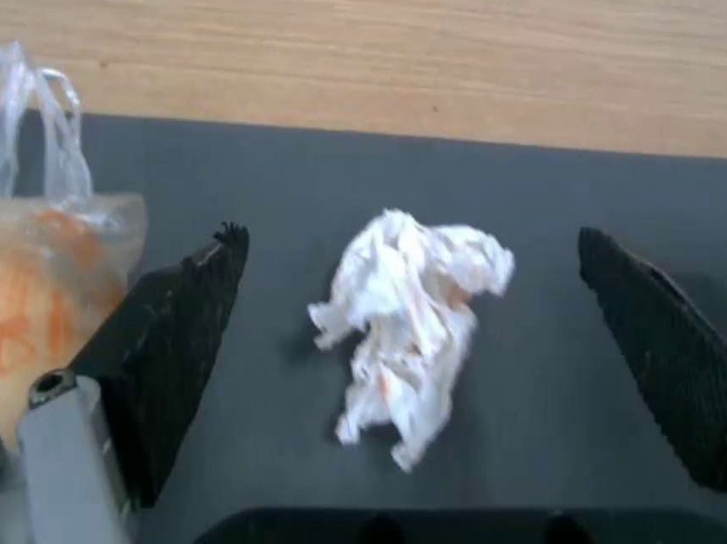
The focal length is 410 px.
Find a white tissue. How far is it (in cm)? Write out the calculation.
Pixel: (406, 279)
Opposite edges: (329, 301), (463, 360)
Apparent size = sqrt((463 - 329)^2 + (360 - 301)^2) = 146 px
Physical size ≈ 5.2 cm
Depth = focal length * physical size / apparent size = 410 * 5.2 / 146 = 14.6 cm
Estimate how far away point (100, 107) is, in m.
0.21
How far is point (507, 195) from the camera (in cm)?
23.2
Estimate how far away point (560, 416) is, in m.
0.17
